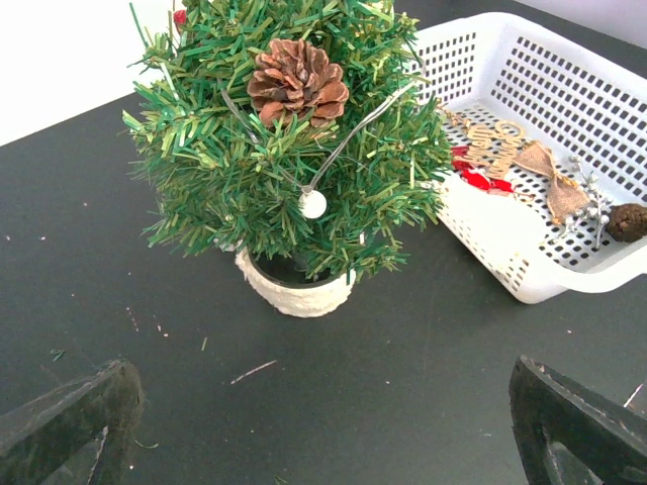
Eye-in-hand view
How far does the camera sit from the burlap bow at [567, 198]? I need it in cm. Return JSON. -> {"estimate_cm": 42.1}
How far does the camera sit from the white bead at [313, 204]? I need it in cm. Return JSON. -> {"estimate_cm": 21.1}
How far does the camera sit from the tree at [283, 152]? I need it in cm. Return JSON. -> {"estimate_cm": 16.4}
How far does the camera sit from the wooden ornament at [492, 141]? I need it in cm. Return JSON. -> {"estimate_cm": 49.8}
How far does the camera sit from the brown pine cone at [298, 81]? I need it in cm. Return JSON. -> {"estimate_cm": 16.6}
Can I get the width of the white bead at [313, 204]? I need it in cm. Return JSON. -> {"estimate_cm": 1.5}
